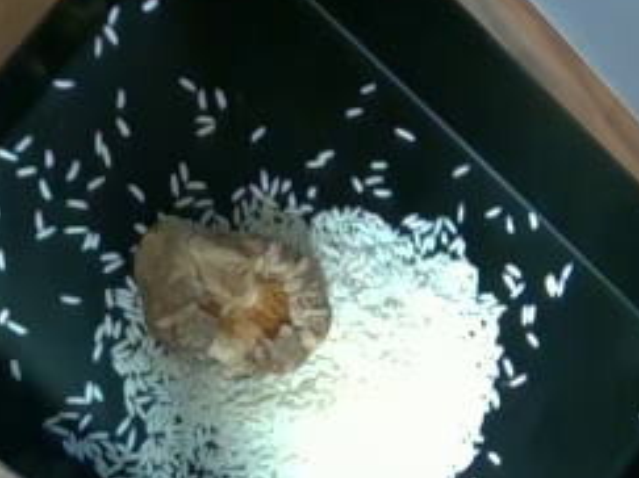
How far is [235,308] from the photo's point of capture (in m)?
0.263

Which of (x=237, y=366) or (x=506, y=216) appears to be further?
(x=506, y=216)

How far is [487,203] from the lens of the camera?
0.320 metres

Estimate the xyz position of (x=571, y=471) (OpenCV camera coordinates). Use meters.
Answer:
(0.091, 0.087, 0.333)

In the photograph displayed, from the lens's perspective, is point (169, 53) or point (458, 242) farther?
point (458, 242)

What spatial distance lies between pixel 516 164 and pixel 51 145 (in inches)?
6.32

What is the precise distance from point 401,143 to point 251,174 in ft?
0.182

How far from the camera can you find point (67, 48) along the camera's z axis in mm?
260

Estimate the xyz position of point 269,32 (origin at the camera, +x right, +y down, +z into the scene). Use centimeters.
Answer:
(-1.8, -6.8, 29.0)

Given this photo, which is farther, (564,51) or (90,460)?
(564,51)

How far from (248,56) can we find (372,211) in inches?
2.62

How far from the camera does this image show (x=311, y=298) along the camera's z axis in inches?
10.68

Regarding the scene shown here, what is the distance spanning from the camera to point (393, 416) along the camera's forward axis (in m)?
0.302

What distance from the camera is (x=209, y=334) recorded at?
26.1 cm

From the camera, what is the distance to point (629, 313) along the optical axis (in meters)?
0.344

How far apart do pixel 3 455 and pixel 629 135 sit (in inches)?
10.03

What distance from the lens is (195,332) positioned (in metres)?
0.259

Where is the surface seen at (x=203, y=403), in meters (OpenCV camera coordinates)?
(-0.038, 0.054, 0.274)

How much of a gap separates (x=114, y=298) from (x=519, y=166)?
149 mm

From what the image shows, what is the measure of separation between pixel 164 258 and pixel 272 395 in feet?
0.205

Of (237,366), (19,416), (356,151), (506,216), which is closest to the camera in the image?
(19,416)

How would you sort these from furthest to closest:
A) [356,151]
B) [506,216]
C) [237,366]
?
[506,216] → [356,151] → [237,366]

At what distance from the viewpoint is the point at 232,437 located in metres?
0.278
